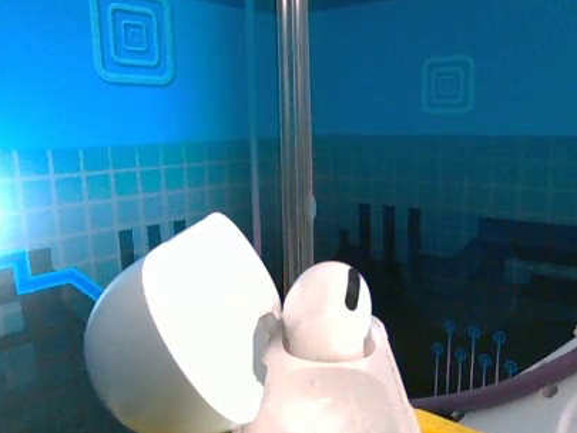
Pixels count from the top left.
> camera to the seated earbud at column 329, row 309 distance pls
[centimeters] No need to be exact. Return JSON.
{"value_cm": 8}
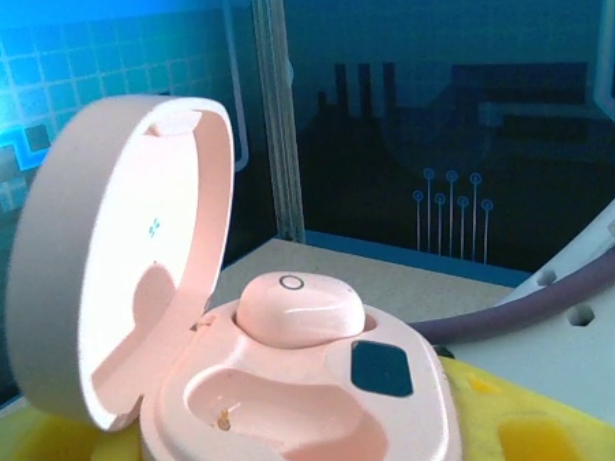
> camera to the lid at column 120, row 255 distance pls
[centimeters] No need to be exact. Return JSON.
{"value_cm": 7}
